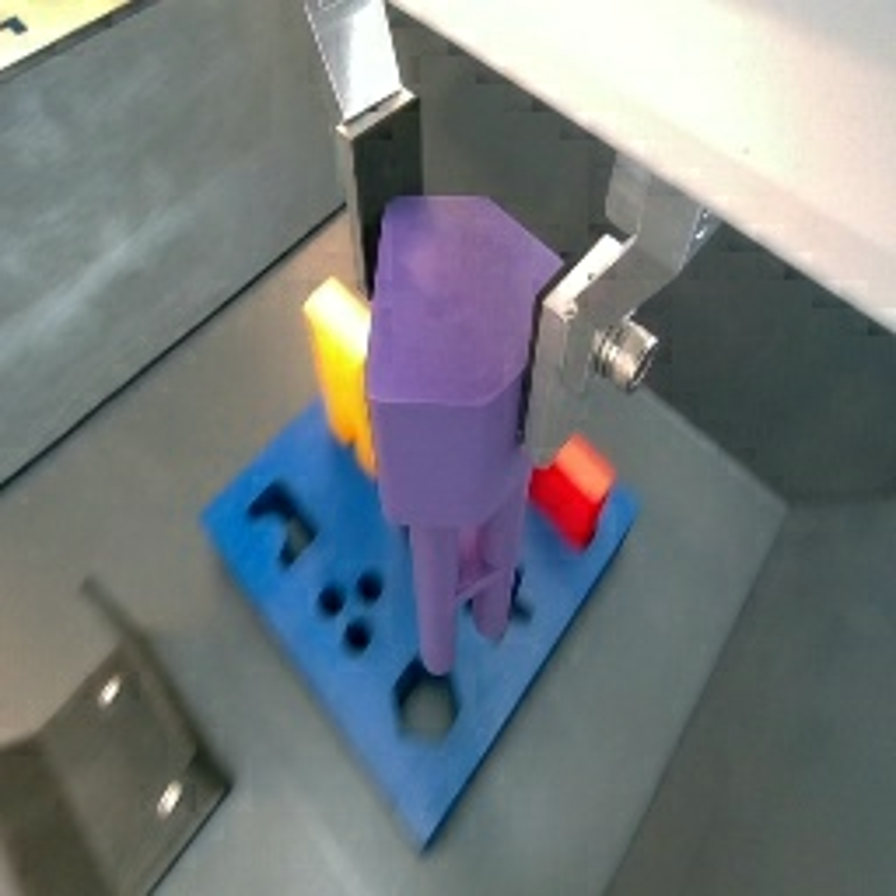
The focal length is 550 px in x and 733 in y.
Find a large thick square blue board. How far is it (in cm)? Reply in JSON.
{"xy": [355, 680], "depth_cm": 34.5}
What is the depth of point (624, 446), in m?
0.48
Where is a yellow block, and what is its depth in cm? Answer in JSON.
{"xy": [337, 320], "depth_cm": 33.6}
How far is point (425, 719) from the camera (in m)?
0.38
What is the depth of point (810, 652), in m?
0.35
